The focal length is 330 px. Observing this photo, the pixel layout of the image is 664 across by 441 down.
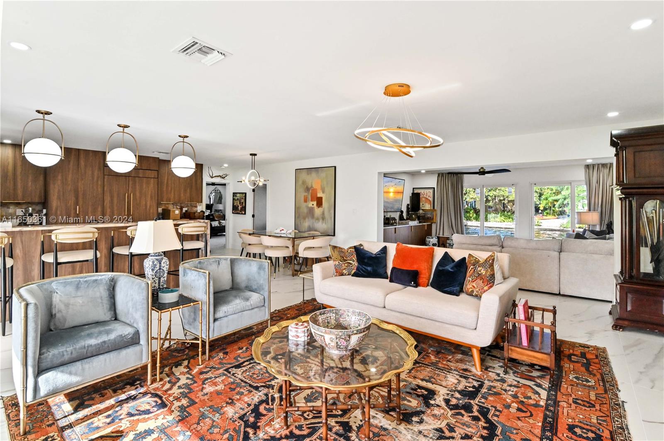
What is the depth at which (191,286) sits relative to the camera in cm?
308

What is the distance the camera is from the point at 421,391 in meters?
2.42

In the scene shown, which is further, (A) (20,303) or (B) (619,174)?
(B) (619,174)

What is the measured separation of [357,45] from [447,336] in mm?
2552

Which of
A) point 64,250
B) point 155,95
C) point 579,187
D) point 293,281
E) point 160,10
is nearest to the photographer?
point 160,10

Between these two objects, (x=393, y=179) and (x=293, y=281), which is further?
(x=393, y=179)

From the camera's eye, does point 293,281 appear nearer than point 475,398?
No

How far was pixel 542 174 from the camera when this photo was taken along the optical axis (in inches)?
334

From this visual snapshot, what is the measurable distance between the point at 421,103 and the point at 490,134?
2.02m

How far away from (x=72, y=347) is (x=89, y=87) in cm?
240

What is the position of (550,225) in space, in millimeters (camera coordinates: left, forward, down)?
(-5597, 8383, 128)

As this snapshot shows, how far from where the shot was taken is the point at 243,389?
8.00 ft

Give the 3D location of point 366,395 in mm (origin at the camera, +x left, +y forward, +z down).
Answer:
(-204, 1924, 1029)

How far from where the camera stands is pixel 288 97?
3402 mm

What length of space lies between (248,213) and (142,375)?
25.3 ft

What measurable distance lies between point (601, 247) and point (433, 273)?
2.95 m

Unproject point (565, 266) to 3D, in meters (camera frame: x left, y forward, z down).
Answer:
(-3.53, 4.96, 0.70)

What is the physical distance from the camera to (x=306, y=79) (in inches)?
113

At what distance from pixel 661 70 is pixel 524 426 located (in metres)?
2.98

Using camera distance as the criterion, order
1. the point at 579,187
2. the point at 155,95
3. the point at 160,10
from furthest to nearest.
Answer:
the point at 579,187 → the point at 155,95 → the point at 160,10

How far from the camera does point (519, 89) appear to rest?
10.1ft

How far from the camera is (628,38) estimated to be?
7.07ft

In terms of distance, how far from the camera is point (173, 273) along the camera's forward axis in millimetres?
5070
